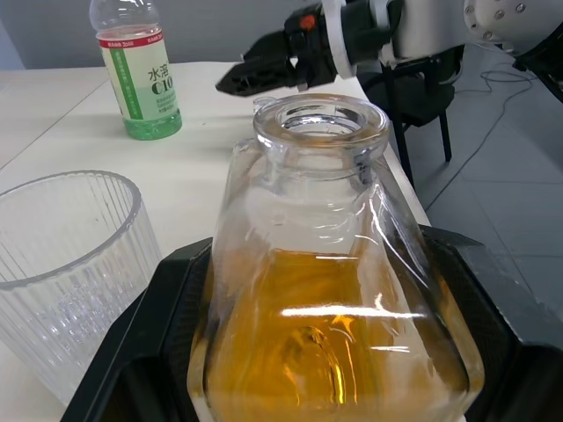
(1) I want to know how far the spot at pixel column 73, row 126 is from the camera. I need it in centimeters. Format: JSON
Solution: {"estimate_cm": 40.7}
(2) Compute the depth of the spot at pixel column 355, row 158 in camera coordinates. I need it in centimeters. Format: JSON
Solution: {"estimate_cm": 7.9}
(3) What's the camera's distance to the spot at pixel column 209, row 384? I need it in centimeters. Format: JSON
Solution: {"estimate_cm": 6.3}
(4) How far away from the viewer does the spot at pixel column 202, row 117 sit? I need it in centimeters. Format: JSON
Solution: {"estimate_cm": 42.1}
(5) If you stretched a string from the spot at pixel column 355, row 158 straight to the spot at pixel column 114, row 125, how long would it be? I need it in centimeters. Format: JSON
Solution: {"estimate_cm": 39.9}
